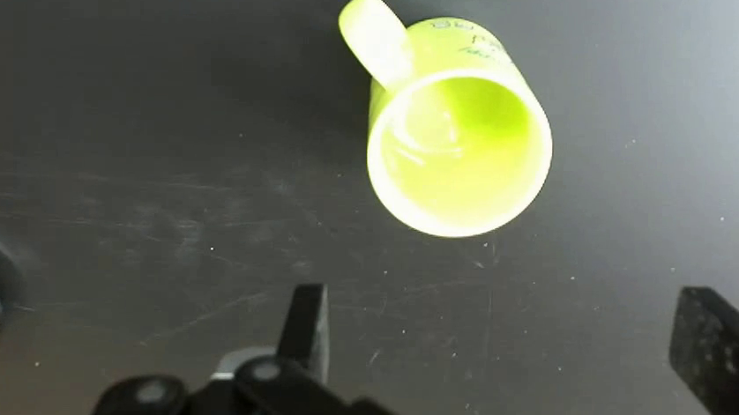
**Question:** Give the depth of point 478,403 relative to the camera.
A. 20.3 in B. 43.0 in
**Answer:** A.

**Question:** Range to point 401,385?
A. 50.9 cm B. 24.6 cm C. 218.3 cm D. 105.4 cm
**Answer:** A.

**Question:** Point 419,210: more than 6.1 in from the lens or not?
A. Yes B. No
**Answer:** A.

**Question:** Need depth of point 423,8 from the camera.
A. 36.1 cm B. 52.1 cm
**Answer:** A.

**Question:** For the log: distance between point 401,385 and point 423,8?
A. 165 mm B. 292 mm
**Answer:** B.

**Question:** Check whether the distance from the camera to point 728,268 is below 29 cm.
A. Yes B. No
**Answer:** B.

